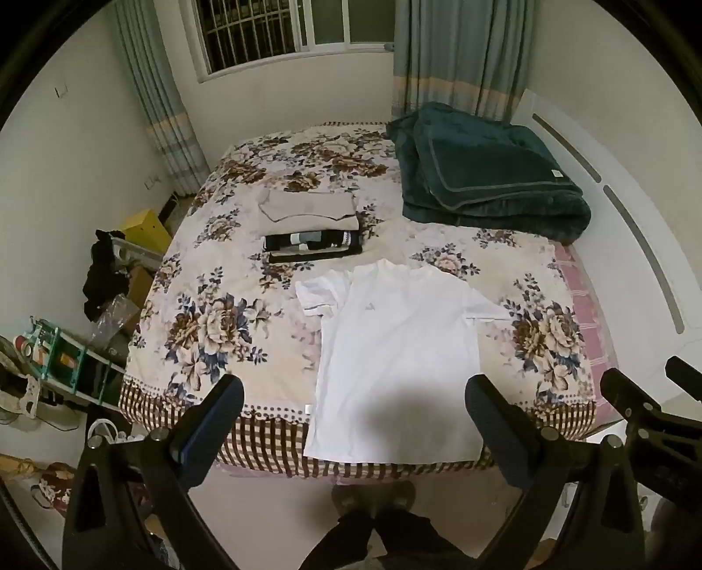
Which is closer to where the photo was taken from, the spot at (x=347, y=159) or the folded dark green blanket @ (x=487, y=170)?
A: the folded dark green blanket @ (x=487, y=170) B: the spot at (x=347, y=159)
A
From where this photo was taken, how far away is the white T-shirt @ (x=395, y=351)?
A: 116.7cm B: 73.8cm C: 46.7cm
B
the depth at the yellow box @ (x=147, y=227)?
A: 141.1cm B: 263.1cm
A
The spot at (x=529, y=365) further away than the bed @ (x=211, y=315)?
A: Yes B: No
B
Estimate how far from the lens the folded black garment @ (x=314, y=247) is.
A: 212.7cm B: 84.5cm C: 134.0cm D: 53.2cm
B
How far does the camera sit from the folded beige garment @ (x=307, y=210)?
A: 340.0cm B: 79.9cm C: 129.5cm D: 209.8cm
B
